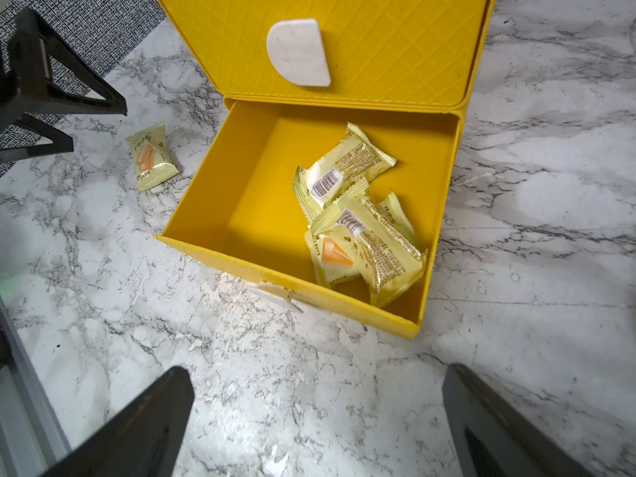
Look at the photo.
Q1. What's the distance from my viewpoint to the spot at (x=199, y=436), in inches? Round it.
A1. approx. 8 inches

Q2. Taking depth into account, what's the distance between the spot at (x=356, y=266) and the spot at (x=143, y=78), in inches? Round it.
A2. approx. 21 inches

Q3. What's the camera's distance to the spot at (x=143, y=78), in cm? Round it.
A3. approx. 47 centimeters

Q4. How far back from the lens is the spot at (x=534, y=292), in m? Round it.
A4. approx. 0.18 meters

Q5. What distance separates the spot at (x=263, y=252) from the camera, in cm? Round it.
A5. approx. 24 centimeters

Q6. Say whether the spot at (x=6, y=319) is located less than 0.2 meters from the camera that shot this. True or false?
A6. false

